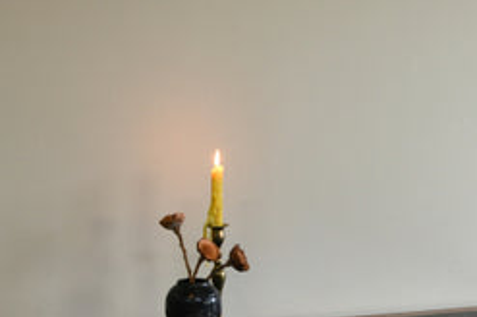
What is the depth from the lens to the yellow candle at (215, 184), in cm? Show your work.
Edge pixels: (215, 151), (215, 228)
True span parallel to the image plane ≈ 16.1 cm
Span in pixels = 228 - 151 = 77 px
Focal length ≈ 1440 px
Distance from the camera = focal length * true span / span in pixels = 1440 * 16.1 / 77 = 301.1 cm
